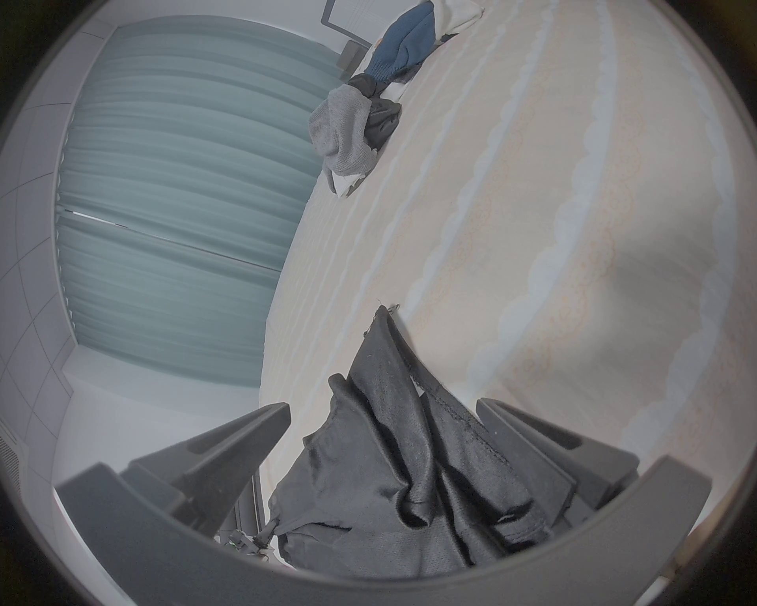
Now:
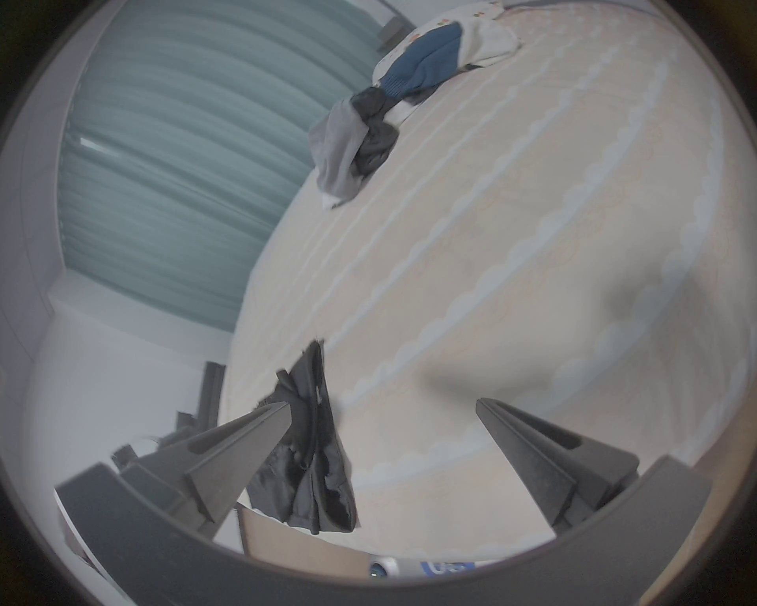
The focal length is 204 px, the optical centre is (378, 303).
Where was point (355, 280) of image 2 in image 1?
[420, 211]
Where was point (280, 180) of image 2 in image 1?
[277, 222]
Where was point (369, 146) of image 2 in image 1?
[378, 114]
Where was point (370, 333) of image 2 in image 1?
[489, 238]
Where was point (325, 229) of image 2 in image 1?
[347, 212]
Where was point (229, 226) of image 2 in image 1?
[234, 277]
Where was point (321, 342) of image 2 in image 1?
[392, 309]
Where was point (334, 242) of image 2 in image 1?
[365, 211]
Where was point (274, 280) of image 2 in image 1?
[293, 304]
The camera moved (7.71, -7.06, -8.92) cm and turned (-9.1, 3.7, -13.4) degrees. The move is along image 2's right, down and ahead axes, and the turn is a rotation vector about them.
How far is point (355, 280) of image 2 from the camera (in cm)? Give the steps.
In image 1: (420, 211)
Lens distortion: small
Corrected for the turn = (420, 211) rotated by (9.1, -3.7, 13.4) degrees = (435, 183)
Shift in y = 183 − 280 = -97 px
Pixels from centre = 183 − 303 = -120 px
Depth = (focal length × move down − pixels from centre × move ahead) / shift = (204 × (-7.06) − (-120) × (-8.92)) / (-97) = (-1440.24 − 1070.4) / (-97) = -2510.64 / (-97) = 25.9 cm
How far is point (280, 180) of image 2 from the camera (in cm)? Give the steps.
In image 1: (277, 222)
Lens distortion: too large to triangulate
Depth by eye ≈ 127.3 cm
